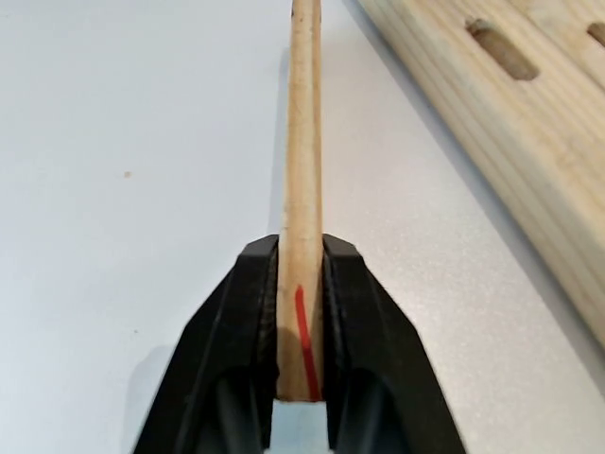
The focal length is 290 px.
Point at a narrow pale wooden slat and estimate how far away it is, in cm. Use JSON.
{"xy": [301, 246], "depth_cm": 8.0}
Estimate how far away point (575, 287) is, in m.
0.103
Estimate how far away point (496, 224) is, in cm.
12.3
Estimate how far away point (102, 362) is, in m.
0.108
